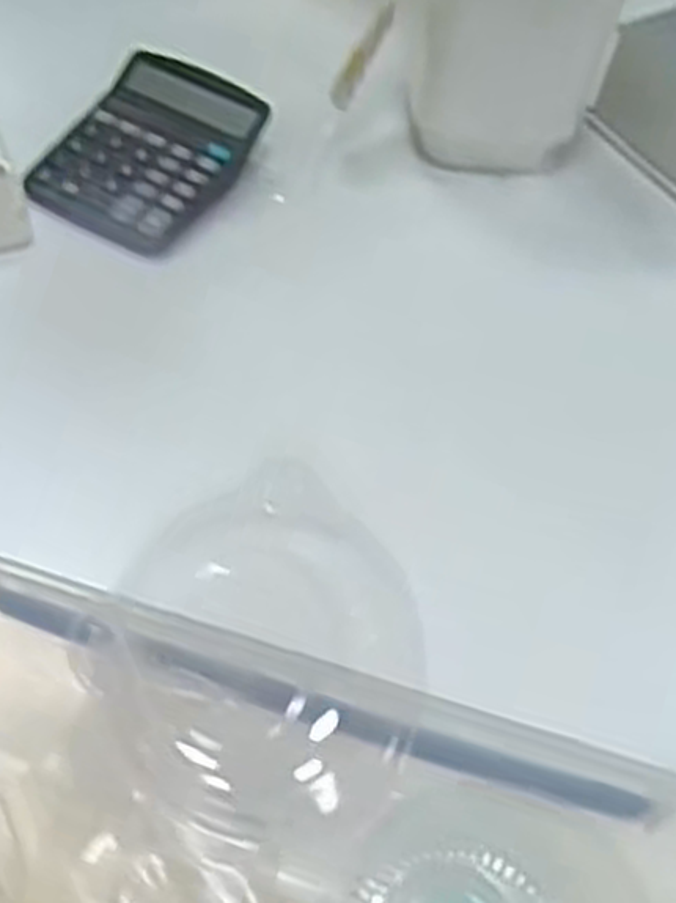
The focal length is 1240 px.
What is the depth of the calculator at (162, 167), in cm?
85.4
